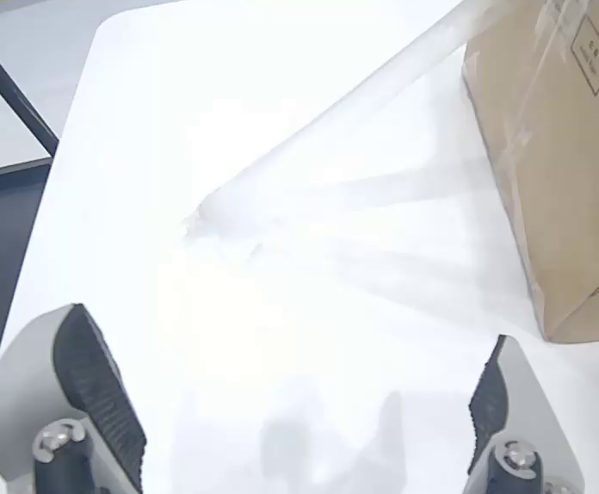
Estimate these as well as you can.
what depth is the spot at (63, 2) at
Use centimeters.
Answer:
189.3 cm
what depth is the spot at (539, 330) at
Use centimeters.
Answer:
22.7 cm
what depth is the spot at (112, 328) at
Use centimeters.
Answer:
26.1 cm
